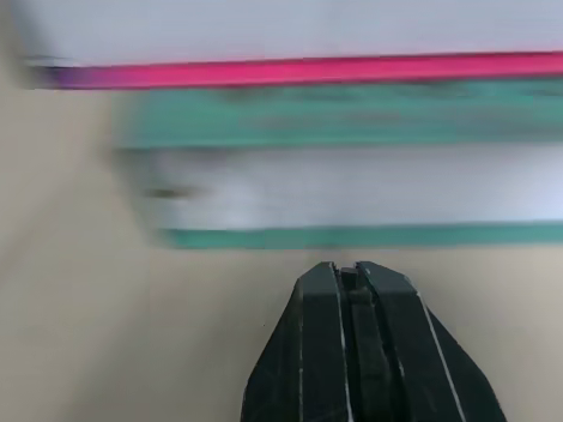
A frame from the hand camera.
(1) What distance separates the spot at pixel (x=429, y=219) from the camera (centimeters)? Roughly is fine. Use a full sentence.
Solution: The spot at pixel (x=429, y=219) sits 11 centimeters from the camera.
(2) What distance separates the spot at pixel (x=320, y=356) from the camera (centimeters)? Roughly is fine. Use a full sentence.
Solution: The spot at pixel (x=320, y=356) sits 6 centimeters from the camera.
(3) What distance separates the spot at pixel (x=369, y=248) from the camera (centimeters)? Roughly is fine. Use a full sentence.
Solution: The spot at pixel (x=369, y=248) sits 11 centimeters from the camera.
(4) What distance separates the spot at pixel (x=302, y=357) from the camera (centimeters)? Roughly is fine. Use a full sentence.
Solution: The spot at pixel (x=302, y=357) sits 6 centimeters from the camera.
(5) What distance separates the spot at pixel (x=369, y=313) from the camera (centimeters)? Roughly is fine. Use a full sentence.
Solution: The spot at pixel (x=369, y=313) sits 7 centimeters from the camera.
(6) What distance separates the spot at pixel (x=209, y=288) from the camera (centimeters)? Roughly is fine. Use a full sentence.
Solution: The spot at pixel (x=209, y=288) sits 10 centimeters from the camera.
